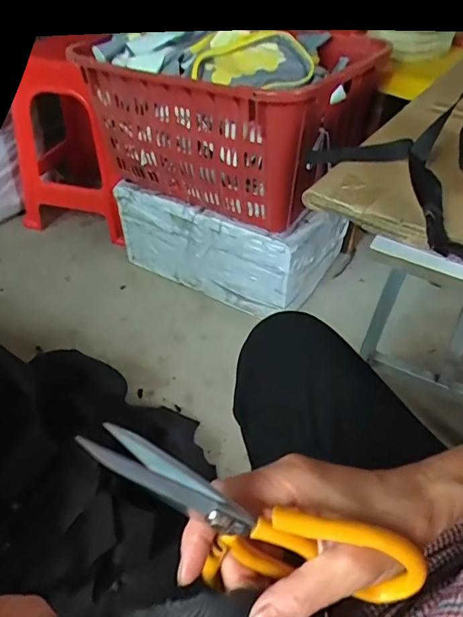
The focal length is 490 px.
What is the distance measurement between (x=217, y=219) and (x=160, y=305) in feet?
0.811

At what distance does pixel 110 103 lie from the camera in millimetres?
999

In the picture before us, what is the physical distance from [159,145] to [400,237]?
60.1 cm

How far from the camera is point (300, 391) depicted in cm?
49.0

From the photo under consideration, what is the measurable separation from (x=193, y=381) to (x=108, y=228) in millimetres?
521

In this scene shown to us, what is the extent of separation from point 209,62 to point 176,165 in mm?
207

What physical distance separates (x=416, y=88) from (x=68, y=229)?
93.5 centimetres

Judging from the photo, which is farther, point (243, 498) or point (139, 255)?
point (139, 255)

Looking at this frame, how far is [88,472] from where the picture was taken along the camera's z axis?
716 mm

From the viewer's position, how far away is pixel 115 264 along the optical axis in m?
1.256

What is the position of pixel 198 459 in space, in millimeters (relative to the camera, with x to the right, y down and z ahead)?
(-56, 261, 854)

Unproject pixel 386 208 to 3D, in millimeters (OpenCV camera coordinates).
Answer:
(178, -115, 565)

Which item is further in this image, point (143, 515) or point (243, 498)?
point (143, 515)

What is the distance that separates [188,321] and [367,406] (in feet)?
2.248

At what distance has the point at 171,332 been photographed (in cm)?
110.5

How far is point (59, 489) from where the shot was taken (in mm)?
729

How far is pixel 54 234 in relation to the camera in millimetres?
1344

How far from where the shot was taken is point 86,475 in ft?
2.347

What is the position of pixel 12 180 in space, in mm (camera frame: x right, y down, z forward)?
(-582, -340, 1314)

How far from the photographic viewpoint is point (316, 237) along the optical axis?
3.584 feet

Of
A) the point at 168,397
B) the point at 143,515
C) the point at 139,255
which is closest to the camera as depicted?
the point at 143,515

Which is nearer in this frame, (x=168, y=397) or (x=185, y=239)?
(x=168, y=397)

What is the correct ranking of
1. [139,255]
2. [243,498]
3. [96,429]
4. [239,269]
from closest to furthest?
[243,498] < [96,429] < [239,269] < [139,255]
